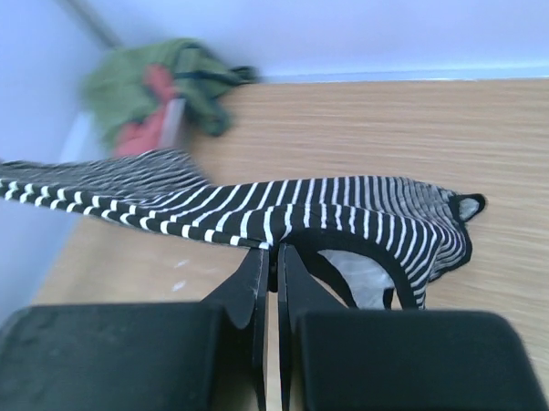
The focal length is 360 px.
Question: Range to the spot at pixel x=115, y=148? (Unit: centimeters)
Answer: 78.6 centimeters

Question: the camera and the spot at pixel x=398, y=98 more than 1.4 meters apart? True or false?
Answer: False

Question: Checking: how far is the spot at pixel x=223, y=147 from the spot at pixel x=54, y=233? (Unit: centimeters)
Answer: 46.8 centimeters

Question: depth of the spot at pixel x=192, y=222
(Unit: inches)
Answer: 6.3 inches

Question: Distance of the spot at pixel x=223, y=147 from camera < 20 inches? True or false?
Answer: False

